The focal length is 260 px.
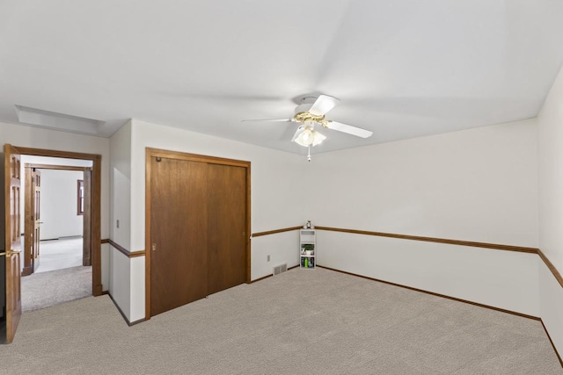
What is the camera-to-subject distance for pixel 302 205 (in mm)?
5328

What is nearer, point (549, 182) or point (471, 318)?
point (549, 182)

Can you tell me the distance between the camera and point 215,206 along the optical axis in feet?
12.4

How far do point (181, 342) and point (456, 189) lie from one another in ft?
12.6

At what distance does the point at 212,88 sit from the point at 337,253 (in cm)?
378

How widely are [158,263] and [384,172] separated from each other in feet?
11.8

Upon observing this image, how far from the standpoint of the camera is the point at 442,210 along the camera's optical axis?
12.0 feet

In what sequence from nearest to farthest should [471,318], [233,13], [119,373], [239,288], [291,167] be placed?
[233,13], [119,373], [471,318], [239,288], [291,167]

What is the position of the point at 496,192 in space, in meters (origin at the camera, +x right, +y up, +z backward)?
(2.70, -0.07, -3.21)

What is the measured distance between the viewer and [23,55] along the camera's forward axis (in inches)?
63.5

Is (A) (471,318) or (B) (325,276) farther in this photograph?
(B) (325,276)

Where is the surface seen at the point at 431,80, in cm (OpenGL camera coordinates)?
(116, 83, -198)

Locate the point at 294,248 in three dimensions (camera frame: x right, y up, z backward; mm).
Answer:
(255, -1214, -5109)

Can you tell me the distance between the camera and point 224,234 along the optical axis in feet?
12.8

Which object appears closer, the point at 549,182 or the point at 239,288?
the point at 549,182

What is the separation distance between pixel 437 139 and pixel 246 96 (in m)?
2.94

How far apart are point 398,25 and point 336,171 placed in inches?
143

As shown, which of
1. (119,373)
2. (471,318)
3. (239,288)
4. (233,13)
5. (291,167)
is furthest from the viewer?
(291,167)

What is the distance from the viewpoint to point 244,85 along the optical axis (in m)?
2.06

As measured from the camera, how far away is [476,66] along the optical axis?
5.79 ft

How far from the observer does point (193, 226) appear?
3490 mm

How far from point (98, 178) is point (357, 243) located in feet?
14.0

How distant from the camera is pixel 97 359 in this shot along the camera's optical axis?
7.28 ft
